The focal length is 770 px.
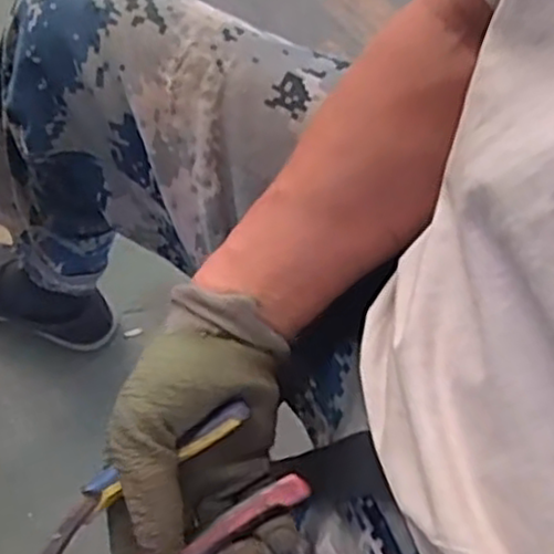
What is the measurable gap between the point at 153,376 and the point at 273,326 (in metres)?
0.075

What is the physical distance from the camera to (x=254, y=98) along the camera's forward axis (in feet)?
1.673

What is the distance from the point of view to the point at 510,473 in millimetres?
298

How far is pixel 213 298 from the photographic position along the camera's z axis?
0.433 meters

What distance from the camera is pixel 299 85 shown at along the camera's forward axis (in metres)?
0.521

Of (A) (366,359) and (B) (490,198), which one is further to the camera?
(A) (366,359)

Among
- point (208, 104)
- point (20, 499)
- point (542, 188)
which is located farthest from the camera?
point (20, 499)

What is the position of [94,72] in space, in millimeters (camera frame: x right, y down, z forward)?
(-125, -140, 512)

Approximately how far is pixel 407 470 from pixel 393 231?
5.54 inches

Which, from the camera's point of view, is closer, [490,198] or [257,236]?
[490,198]

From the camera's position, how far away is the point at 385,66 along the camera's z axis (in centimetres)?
41.7

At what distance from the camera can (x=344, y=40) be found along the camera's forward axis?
47.97 inches

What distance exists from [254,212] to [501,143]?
17.7cm

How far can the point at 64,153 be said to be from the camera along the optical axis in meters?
0.573

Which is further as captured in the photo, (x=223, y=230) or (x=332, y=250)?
(x=223, y=230)

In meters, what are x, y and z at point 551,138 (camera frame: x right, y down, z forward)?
(0.090, -0.046, 0.268)

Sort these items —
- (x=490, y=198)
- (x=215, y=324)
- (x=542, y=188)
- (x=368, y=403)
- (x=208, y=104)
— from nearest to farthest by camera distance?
(x=542, y=188)
(x=490, y=198)
(x=368, y=403)
(x=215, y=324)
(x=208, y=104)

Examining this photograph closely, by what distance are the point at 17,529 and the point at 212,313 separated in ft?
1.750

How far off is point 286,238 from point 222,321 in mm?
58

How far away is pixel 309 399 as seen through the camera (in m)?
0.510

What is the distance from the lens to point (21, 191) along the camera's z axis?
2.278ft

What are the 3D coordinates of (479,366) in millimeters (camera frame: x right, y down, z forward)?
(77, 34, 313)

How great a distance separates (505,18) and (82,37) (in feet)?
0.991
